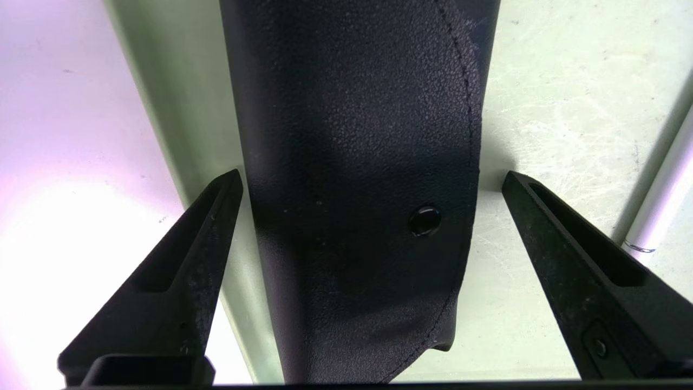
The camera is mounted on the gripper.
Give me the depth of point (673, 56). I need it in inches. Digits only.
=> 4.2
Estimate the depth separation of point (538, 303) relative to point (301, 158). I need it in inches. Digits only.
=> 2.6
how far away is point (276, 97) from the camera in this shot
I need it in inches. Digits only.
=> 3.0
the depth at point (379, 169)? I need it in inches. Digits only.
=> 3.5
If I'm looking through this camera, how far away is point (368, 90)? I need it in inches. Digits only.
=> 3.1
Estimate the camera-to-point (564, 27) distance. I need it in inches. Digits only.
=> 4.1
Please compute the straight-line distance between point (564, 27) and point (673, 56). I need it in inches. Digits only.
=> 1.4
